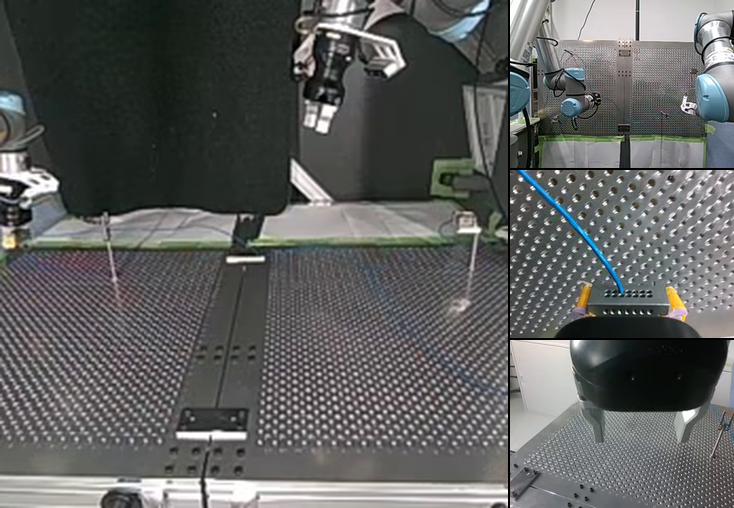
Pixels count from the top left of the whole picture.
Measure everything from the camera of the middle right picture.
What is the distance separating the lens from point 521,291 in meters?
0.313

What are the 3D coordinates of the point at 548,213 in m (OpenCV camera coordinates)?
(-0.083, -0.046, 0.252)

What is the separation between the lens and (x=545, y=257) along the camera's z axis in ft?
0.925

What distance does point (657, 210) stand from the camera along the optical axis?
246 mm

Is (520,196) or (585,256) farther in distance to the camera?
(585,256)

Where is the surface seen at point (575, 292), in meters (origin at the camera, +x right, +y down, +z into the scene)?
(-0.064, 0.054, 0.311)

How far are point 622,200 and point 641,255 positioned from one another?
0.073 metres

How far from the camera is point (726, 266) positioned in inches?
11.17

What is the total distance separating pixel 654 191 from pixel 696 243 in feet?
0.269

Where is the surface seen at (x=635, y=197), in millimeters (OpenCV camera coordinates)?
(15, -61, 240)

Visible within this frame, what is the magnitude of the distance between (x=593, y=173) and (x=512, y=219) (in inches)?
4.24

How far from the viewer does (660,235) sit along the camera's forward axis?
0.865 ft

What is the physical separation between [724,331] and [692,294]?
0.094m

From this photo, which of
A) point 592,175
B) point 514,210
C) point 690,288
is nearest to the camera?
point 592,175

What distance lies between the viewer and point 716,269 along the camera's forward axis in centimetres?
28.3

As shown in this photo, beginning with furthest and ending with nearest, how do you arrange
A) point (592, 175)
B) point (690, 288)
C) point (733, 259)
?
point (690, 288) → point (733, 259) → point (592, 175)

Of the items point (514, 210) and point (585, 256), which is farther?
point (585, 256)

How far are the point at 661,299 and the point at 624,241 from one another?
15.9 centimetres

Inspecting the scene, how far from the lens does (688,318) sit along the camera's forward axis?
0.329 m

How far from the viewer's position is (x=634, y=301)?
4.59 inches

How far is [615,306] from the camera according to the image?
0.117m

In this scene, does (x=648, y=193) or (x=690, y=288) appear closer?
(x=648, y=193)

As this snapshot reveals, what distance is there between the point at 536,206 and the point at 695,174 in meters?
0.172
